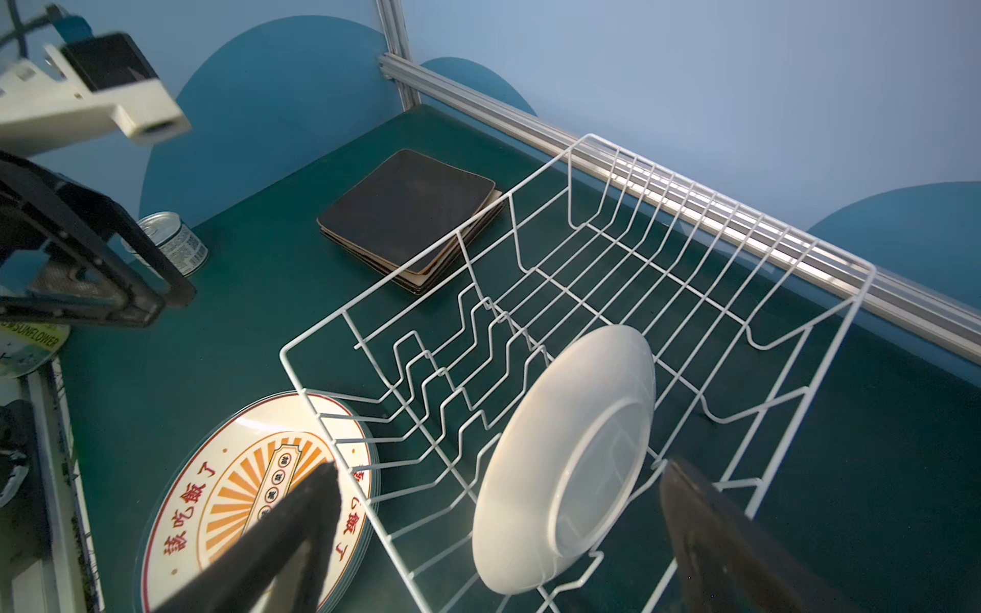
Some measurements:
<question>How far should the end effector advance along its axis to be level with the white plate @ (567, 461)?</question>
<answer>2.8in</answer>
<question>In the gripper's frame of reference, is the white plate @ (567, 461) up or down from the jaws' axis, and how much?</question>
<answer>3.6in down</answer>
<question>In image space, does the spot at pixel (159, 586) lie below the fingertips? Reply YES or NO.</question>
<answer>YES</answer>
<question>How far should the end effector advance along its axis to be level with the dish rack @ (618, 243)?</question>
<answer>15.5in</answer>
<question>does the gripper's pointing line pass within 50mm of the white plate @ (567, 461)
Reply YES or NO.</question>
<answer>NO</answer>
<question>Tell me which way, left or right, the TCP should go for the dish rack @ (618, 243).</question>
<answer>right</answer>
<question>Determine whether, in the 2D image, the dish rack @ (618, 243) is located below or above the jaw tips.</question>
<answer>above</answer>
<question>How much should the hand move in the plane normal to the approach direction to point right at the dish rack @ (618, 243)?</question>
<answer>7.2in right, 3.6in down</answer>
